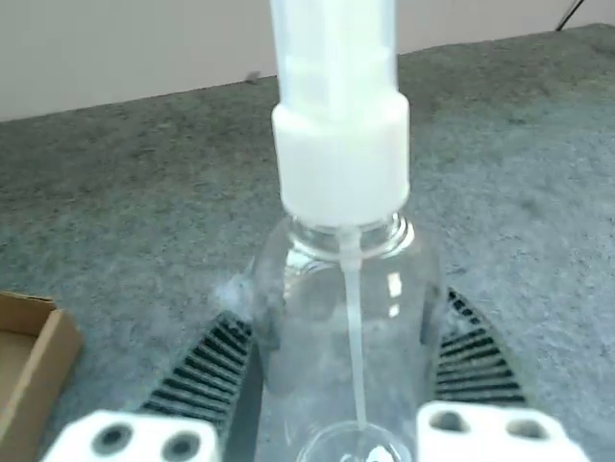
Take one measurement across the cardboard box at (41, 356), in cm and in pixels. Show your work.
Actual span ≈ 6.6 cm
Endpoints: (41, 298), (41, 436)
Span in pixels = 436 - 298 = 138 px
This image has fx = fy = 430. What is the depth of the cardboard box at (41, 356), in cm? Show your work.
Depth = focal length × actual span / span in pixels = 430 × 6.6 / 138 = 20.6 cm
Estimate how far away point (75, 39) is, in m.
0.32
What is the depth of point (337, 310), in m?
0.08
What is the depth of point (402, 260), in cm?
8.1
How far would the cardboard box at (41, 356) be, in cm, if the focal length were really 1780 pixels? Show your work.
Depth = focal length × actual span / span in pixels = 1780 × 6.6 / 138 = 85.1 cm
